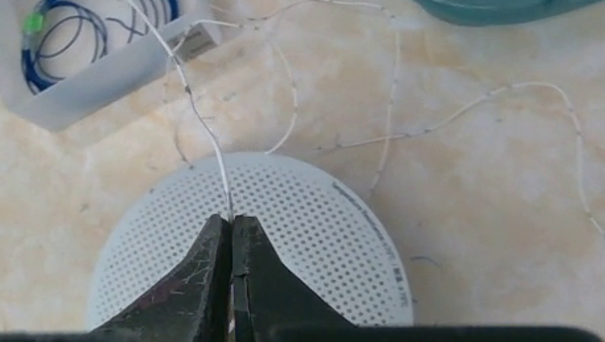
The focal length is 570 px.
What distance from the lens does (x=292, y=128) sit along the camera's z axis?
0.427m

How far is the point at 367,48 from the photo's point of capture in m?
0.432

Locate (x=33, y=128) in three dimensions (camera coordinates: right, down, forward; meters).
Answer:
(-0.230, -0.036, 0.469)

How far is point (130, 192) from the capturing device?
17.28 inches

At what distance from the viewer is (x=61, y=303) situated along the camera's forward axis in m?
0.428

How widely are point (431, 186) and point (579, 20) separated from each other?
15.6 cm

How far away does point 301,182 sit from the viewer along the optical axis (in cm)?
34.7

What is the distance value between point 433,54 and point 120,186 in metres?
0.258

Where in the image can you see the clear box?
(66,103)

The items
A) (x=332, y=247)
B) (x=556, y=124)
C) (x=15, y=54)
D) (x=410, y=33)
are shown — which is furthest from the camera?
(x=15, y=54)

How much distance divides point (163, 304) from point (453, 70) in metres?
0.365

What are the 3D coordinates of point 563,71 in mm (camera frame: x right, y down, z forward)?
(177, -68, 402)

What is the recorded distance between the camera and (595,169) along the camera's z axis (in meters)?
0.384

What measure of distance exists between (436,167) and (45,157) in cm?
31.1

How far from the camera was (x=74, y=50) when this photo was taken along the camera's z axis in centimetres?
47.2

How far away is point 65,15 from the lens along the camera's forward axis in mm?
482

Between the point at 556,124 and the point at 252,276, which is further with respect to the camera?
the point at 556,124

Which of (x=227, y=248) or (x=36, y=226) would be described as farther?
(x=36, y=226)

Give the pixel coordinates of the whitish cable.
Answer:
(145, 31)
